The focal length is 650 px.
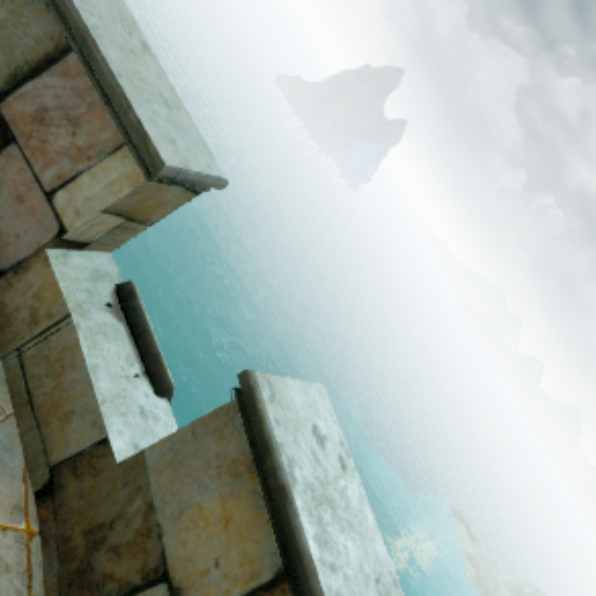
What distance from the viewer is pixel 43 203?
3.70m

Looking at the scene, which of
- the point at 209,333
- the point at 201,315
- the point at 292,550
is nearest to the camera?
the point at 292,550

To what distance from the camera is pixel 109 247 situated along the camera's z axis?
13.7ft

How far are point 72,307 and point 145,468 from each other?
3.45 ft

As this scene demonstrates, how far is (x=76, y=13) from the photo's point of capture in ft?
11.4

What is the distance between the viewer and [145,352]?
3.93m

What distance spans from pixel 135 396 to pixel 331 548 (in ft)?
4.95

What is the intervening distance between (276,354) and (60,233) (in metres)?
76.4

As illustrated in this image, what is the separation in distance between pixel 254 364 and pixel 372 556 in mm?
73264

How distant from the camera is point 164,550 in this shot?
117 inches

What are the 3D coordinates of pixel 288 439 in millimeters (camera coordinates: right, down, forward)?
(-52, 635, 2965)

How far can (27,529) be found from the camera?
130 inches

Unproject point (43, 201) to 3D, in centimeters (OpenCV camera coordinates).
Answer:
(-147, -56, 369)

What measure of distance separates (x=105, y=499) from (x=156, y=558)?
456mm

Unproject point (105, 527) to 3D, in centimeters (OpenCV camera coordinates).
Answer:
(-95, 111, 318)

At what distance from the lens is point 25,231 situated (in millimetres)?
3740

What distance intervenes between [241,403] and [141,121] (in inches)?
63.5

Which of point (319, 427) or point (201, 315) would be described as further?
point (201, 315)

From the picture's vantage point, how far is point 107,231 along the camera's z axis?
392 cm

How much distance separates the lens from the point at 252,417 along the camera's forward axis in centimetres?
296

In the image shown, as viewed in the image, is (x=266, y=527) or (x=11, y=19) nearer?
(x=266, y=527)

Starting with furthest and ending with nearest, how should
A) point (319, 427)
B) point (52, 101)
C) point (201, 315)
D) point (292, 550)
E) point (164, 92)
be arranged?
point (201, 315)
point (164, 92)
point (52, 101)
point (319, 427)
point (292, 550)

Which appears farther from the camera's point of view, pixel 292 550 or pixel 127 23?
pixel 127 23
